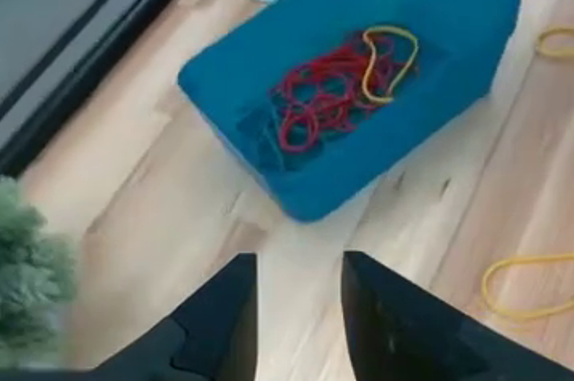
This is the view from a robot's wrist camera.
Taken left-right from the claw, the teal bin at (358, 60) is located 6.3 centimeters right.
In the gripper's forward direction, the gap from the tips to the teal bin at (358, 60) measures 29.2 centimeters.
